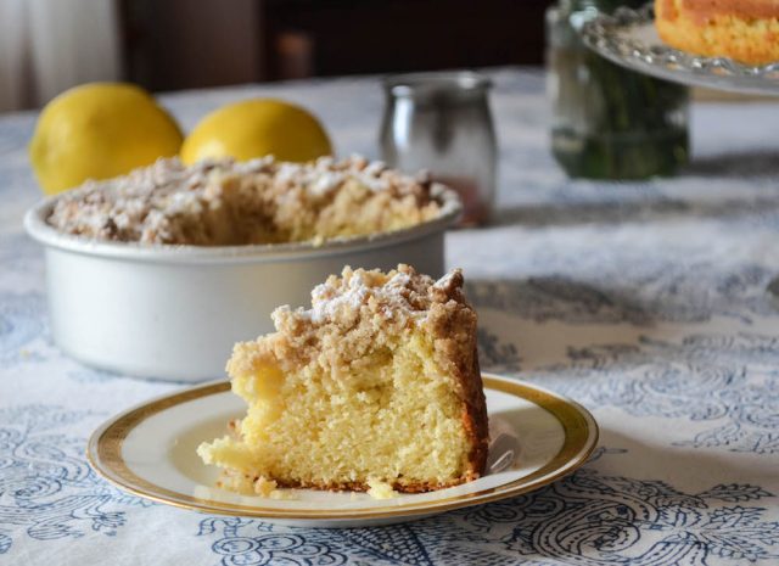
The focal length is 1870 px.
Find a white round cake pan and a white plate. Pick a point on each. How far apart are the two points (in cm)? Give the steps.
White round cake pan: pixel (196, 292), depth ≈ 84.8 cm
White plate: pixel (207, 410), depth ≈ 77.6 cm
Difference in the image plane ≈ 5.0 cm
Depth difference = 84.8 - 77.6 = 7.2 cm
Distance = √(difference in the image plane² + depth difference²) = √(5.0² + 7.2²) = 8.8 cm
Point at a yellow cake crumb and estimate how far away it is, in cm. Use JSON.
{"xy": [363, 390], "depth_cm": 72.7}
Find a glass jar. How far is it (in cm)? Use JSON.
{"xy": [443, 134], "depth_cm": 112.9}
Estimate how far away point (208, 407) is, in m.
0.78
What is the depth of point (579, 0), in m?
1.18
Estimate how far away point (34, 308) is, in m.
0.98
